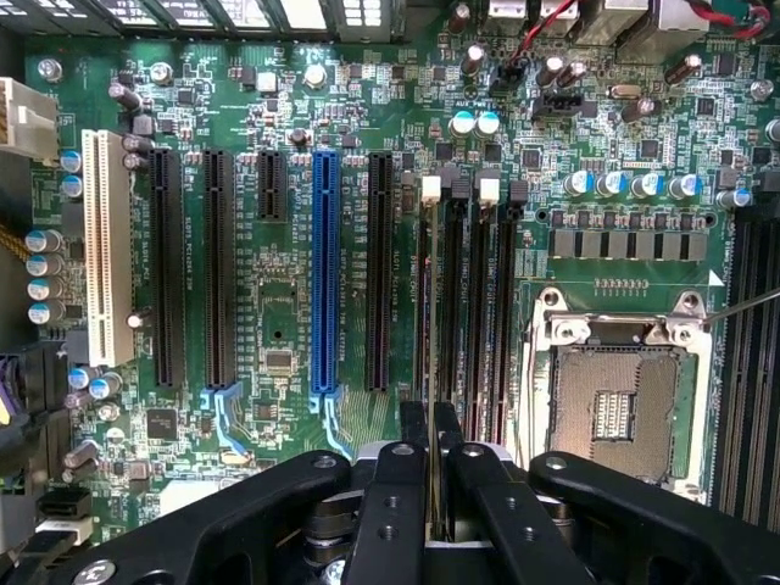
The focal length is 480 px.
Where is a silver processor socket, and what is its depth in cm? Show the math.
Location: (614, 410)
Edge pixels: (521, 386), (707, 396)
Size in the image = sqrt((707 - 521)^2 + (396 - 386)^2) = 186 px
Actual size: about 7.6 cm
Depth = focal length * actual size / size in the image = 480 * 7.6 / 186 = 19.6 cm
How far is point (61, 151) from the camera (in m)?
0.182
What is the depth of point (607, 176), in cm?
17.8
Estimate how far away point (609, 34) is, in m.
0.171
